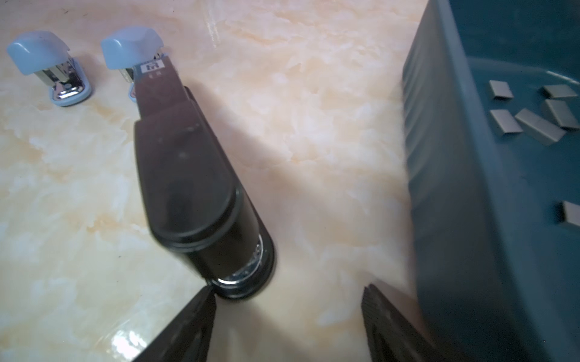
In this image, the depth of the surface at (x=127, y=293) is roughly 10.1 cm.
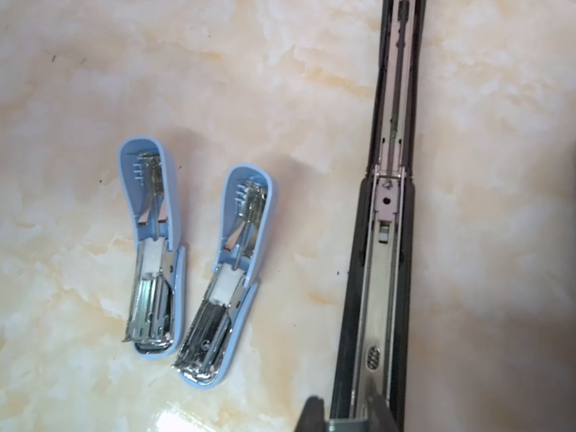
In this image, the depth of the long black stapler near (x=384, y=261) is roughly 15.5 cm.
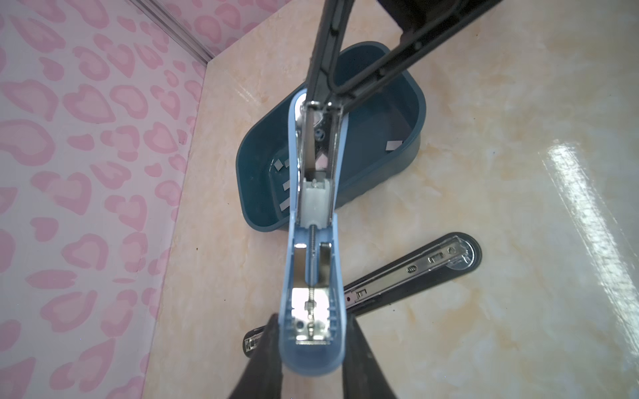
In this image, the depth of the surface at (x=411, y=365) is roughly 21.2 cm.
